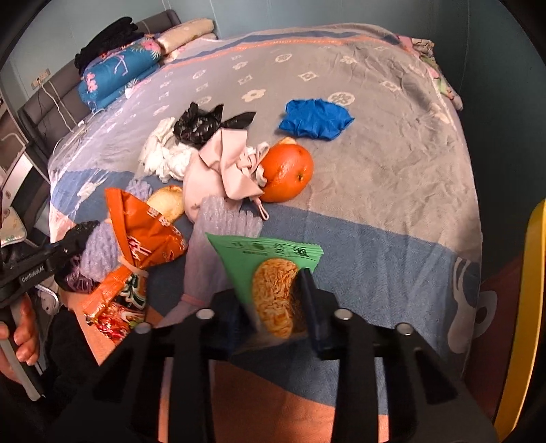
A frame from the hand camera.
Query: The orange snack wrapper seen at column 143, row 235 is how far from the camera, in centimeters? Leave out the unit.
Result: 13.4
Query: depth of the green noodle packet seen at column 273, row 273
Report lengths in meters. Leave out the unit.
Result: 0.103
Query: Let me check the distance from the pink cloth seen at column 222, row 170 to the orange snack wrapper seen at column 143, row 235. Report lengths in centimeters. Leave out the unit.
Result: 7.7
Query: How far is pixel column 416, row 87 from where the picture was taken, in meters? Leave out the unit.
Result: 0.240
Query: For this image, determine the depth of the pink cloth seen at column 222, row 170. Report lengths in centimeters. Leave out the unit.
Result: 14.5
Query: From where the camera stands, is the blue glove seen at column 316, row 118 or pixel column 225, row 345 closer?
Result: pixel column 225, row 345
